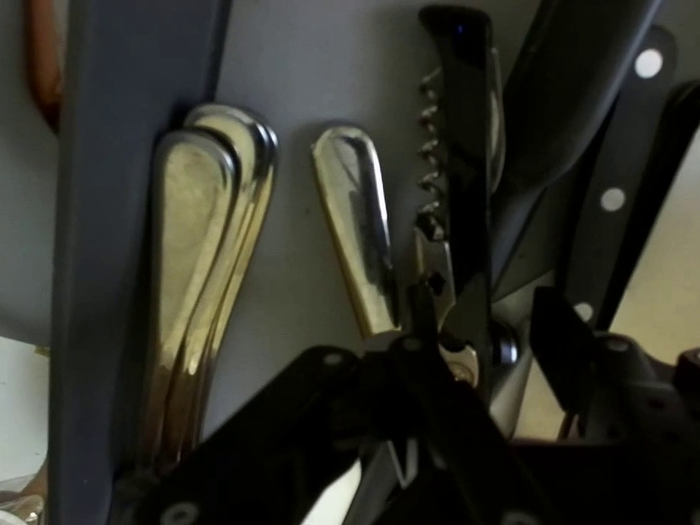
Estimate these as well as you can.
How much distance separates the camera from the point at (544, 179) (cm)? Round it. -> The point at (544, 179) sits 15 centimeters from the camera.
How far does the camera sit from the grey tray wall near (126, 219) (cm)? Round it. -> The grey tray wall near (126, 219) sits 16 centimeters from the camera.
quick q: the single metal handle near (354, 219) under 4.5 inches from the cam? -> no
